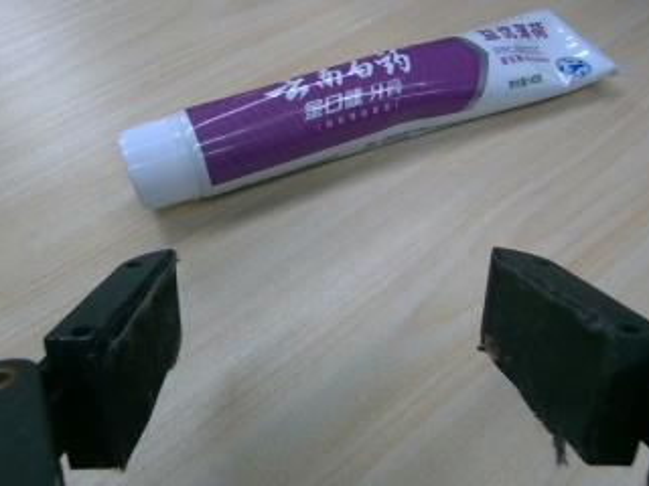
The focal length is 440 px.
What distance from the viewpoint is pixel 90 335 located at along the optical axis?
63 millimetres

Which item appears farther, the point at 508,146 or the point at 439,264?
the point at 508,146

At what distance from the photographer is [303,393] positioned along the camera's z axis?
0.409 ft

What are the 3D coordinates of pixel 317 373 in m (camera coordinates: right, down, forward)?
(-0.002, 0.038, 0.128)

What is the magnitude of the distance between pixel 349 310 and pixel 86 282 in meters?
0.086

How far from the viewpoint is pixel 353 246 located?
0.494ft

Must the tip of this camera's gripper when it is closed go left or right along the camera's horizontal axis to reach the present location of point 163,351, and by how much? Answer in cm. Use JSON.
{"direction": "left", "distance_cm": 3.5}

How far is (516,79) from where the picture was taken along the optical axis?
0.562ft

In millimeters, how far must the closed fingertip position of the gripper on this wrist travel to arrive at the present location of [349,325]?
29

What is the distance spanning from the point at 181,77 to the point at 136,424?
0.162 meters

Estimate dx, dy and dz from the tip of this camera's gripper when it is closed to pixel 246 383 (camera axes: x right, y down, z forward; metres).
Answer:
(-0.025, 0.033, 0.011)

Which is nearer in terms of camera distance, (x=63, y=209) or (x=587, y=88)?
(x=63, y=209)

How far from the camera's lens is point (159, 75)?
0.193m

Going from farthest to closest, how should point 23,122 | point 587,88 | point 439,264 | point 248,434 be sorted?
point 587,88, point 23,122, point 439,264, point 248,434

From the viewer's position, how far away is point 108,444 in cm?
6.5

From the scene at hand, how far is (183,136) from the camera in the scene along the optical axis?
0.135 metres

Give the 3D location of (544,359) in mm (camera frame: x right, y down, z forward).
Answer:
(39, 21, 80)

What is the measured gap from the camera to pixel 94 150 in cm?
16.9

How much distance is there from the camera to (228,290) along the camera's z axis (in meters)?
0.140

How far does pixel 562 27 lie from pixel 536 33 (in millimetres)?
16

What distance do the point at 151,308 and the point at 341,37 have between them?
0.176m

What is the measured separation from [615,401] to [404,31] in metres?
0.193

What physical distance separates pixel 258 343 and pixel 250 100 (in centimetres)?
7.8

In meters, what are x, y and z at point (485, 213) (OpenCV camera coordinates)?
(0.057, -0.010, 0.160)

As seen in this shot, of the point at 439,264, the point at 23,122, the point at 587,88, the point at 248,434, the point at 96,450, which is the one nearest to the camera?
the point at 96,450

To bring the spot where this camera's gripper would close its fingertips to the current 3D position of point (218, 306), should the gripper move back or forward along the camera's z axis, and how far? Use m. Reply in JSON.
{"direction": "forward", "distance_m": 0.023}

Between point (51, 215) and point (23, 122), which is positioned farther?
point (23, 122)
